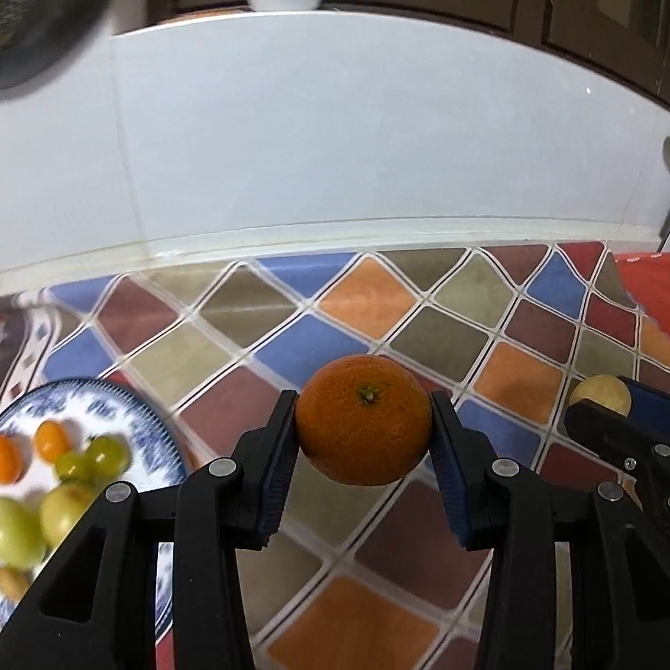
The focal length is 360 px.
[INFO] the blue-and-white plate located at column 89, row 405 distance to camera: 20.8 centimeters
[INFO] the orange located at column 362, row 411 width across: 3.8 centimeters
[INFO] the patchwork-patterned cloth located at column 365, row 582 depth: 15.8 centimeters
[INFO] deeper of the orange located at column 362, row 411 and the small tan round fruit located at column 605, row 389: the small tan round fruit
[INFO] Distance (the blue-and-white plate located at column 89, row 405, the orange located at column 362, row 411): 24.1 centimeters
